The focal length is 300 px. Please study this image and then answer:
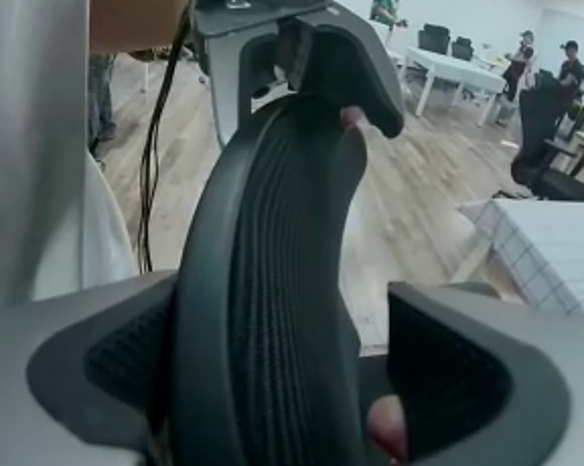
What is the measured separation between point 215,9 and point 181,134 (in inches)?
91.52

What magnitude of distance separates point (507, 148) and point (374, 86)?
172.91 inches

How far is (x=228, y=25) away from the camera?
162mm

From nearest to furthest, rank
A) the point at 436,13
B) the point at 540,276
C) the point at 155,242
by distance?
the point at 540,276 < the point at 155,242 < the point at 436,13

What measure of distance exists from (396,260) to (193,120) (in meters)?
1.976

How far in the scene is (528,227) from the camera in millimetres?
809

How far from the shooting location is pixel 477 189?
2534 millimetres

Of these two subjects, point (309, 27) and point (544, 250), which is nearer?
point (309, 27)

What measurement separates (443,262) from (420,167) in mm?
1168

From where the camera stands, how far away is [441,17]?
469.9cm

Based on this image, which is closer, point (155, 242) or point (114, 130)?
point (155, 242)

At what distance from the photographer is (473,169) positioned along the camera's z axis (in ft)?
9.281

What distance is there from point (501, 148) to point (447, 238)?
95.39 inches

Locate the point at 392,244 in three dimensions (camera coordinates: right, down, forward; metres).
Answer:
(0.608, 0.085, 1.864)

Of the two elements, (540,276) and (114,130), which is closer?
(540,276)

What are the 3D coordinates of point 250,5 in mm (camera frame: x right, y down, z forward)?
(-30, -152, 166)

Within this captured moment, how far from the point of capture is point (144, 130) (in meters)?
2.184

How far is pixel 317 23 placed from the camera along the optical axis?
16.9 centimetres

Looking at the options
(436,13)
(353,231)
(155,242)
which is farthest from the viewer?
(436,13)

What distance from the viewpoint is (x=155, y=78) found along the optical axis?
299.7cm

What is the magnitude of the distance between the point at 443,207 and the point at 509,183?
1191 millimetres

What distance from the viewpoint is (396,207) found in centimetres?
213.7

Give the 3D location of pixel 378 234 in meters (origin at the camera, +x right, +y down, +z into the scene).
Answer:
(0.533, 0.020, 1.905)
